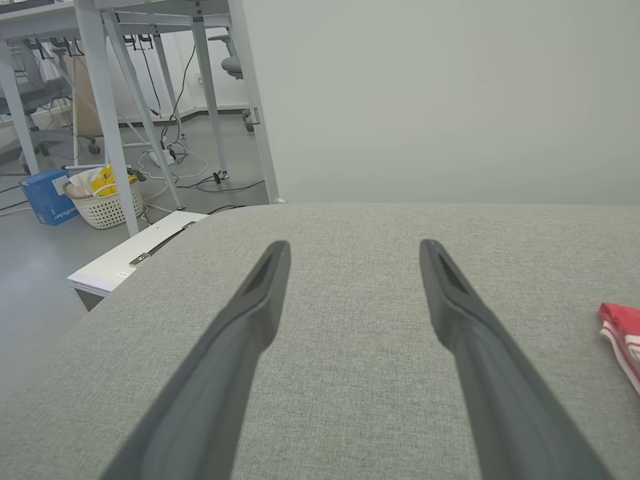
From where the camera stands, is point column 30, row 90 or point column 30, row 330 closer?
A: point column 30, row 90
B: point column 30, row 330

B

From where the camera stands, is point column 363, row 185 or point column 339, row 395 closer?
A: point column 339, row 395
B: point column 363, row 185

A

From where the camera stands, is point column 351, row 407 or point column 451, row 309 closer?
A: point column 351, row 407
B: point column 451, row 309

B

